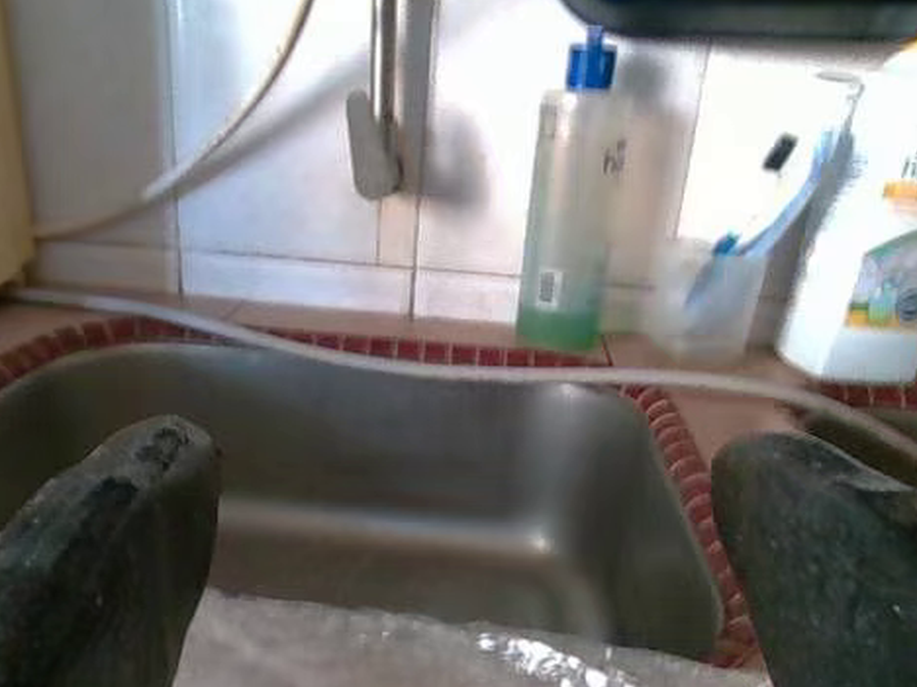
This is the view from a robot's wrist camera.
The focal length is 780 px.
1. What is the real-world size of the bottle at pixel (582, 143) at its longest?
approx. 8.3 inches
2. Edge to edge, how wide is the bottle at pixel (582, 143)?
approx. 2.2 inches
